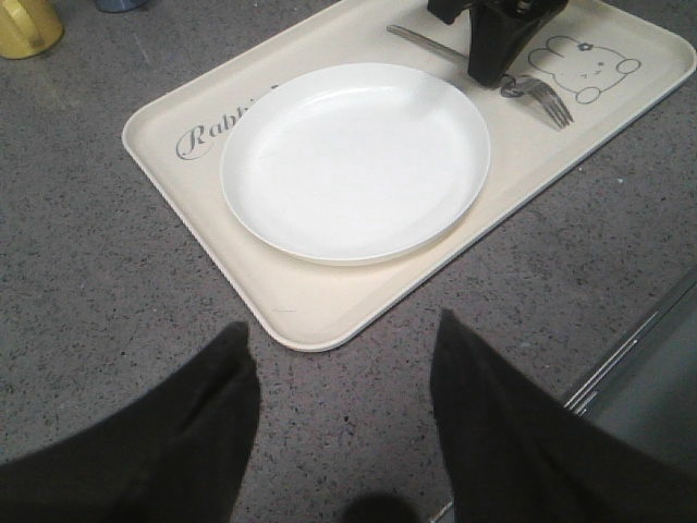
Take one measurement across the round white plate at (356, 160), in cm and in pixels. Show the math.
True size ~ 18.0 cm
Edges: (221, 163), (488, 163)
Size in the image = 488 - 221 = 267 px
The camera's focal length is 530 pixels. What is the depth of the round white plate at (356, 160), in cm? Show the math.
Depth = focal length * true size / size in the image = 530 * 18.0 / 267 = 35.7 cm
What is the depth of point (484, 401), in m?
0.09
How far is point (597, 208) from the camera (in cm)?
33.3
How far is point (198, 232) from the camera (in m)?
0.35
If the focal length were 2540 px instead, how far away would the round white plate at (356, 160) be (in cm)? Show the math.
Depth = focal length * true size / size in the image = 2540 * 18.0 / 267 = 171.2 cm
